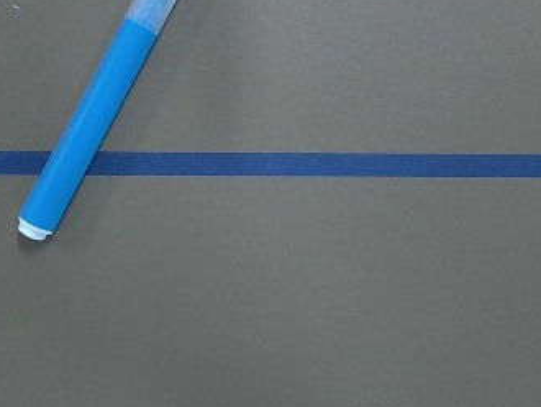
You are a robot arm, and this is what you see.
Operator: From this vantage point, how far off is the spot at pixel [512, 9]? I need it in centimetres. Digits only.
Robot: 32.8
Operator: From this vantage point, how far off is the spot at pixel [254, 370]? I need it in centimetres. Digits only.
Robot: 32.9
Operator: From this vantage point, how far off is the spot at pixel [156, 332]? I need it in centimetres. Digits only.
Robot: 32.4
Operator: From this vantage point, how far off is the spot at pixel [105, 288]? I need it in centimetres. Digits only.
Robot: 32.1
